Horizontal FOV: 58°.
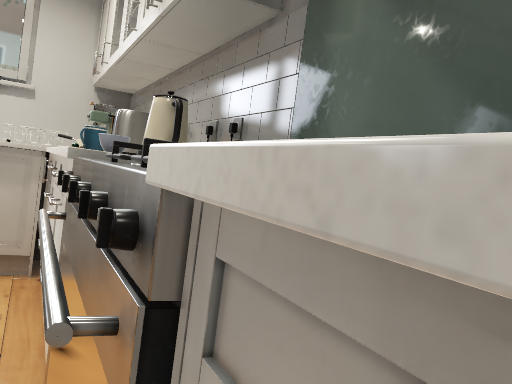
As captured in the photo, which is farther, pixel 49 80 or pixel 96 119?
pixel 49 80

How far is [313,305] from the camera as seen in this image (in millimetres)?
203

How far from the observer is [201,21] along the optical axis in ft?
5.871

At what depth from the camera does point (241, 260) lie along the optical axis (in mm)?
274

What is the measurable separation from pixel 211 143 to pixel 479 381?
14.8cm

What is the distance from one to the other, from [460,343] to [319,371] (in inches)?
3.41

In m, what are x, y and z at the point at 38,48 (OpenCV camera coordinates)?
(-1.700, -1.122, 3.645)

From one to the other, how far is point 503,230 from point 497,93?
2.693 ft

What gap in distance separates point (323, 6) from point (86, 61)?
297.7 cm

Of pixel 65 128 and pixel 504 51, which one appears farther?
pixel 65 128

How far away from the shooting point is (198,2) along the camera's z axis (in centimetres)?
159.0

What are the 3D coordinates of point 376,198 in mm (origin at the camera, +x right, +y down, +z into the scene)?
(29, 2, 113)

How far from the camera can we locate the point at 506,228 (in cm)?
8.2

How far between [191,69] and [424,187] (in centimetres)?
246.8

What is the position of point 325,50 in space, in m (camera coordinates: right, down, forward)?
(0.193, -0.394, 1.298)

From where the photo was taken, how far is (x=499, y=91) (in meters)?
0.792

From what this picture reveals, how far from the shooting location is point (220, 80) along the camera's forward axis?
6.680 ft

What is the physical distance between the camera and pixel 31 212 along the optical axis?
3196 mm

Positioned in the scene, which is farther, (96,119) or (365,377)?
(96,119)

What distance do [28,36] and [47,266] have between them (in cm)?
369.7

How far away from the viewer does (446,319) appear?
0.140 m

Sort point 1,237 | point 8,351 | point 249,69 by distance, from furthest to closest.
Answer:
point 1,237, point 8,351, point 249,69

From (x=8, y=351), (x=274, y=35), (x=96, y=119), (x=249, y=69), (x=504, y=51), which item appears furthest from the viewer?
(x=96, y=119)
